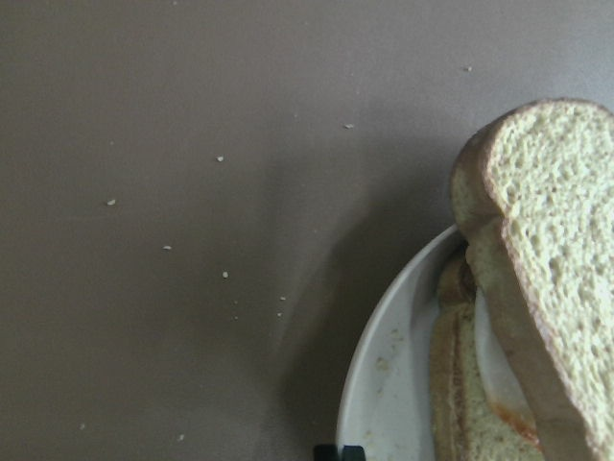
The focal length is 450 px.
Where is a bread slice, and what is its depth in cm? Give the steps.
Position in the image: (533, 173)
Endpoints: (532, 103), (532, 409)
Span in pixels = 409 - 103 = 306 px
Actual span ≈ 10.4 cm
Depth = focal length × actual span / span in pixels = 450 × 10.4 / 306 = 15.3 cm
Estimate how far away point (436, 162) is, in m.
0.205
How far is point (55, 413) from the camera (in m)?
0.155
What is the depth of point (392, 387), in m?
0.171
